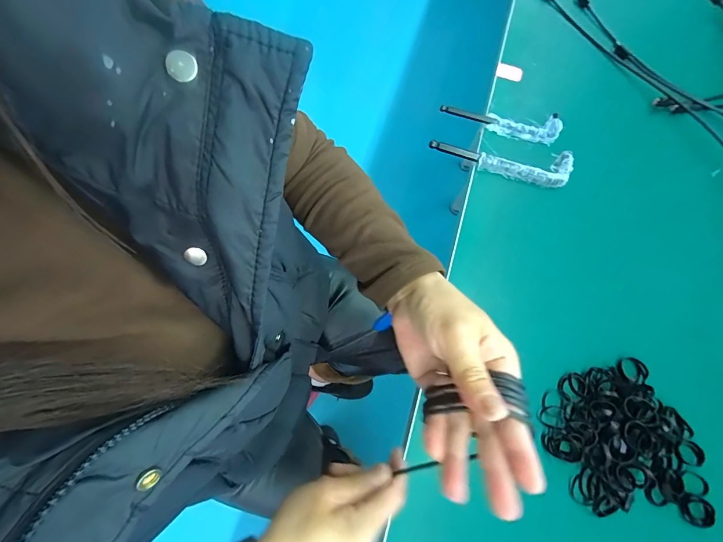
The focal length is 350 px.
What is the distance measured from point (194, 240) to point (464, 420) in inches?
8.00

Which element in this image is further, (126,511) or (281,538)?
(281,538)

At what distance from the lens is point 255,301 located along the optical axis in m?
0.167

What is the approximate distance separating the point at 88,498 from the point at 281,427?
0.305 metres

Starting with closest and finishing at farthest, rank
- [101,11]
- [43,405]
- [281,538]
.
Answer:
1. [101,11]
2. [43,405]
3. [281,538]

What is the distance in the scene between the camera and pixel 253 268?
15.8cm

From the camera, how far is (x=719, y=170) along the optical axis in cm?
46.8

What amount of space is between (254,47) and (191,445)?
193 millimetres

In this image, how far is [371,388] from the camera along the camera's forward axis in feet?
2.958

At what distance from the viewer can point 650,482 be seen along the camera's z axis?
334 mm

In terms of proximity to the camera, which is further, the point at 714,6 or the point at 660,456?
the point at 714,6

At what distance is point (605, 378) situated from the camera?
0.371 metres

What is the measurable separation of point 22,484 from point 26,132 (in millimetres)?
134

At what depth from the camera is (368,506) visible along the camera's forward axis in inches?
10.71

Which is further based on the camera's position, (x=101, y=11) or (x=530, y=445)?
(x=530, y=445)

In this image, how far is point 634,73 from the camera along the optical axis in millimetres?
499

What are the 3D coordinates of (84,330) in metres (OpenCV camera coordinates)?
(-0.128, 0.027, 0.156)

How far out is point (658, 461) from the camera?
34.8cm

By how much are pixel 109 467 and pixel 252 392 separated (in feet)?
0.244

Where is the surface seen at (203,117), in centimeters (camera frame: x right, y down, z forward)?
(-6.2, -5.9, 13.1)

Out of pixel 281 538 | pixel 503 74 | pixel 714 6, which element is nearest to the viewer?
pixel 281 538

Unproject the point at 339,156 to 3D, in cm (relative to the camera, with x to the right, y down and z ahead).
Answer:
(-2.3, -11.7, 34.9)

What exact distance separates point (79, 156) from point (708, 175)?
0.667m
